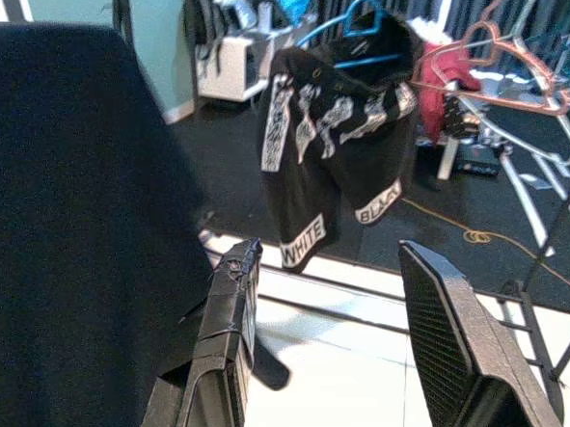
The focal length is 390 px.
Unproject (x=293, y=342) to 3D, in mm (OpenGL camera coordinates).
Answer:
(22, -338, -1026)

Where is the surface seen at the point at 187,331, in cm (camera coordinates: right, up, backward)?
(-1.8, -2.1, -7.1)

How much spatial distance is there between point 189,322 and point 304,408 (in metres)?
0.919

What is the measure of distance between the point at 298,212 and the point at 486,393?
2.116 feet

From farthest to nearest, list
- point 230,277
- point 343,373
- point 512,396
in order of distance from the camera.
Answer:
point 343,373 > point 230,277 > point 512,396

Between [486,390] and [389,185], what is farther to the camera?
[389,185]

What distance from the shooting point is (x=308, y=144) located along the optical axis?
2.117 feet

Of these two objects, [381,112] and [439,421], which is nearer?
[439,421]

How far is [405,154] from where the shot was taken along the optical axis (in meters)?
0.730

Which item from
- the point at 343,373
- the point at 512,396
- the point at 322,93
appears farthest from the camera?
the point at 343,373

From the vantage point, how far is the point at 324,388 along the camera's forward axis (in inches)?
36.35

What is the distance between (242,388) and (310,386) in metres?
0.934

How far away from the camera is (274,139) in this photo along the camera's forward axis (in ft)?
2.023

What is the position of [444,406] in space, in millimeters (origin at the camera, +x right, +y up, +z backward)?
(31, -37, -76)

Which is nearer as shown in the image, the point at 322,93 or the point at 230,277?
the point at 230,277

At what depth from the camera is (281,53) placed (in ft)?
1.810

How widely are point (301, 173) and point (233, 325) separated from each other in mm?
601

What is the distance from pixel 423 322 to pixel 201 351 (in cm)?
4.9

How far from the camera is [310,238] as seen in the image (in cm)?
76.5

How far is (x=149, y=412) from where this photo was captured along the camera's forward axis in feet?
0.228

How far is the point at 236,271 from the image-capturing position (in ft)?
0.298

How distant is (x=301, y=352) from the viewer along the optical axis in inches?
39.42
